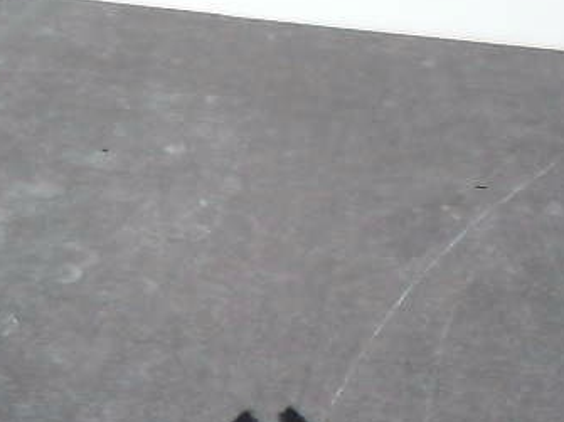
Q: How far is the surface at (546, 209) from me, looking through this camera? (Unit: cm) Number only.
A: 45.0
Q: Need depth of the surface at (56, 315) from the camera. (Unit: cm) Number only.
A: 31.8
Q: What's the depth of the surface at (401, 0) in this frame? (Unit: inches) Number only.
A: 27.0
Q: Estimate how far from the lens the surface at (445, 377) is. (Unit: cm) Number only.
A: 31.2
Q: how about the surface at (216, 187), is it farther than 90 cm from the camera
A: No
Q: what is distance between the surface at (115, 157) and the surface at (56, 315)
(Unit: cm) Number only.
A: 14.8
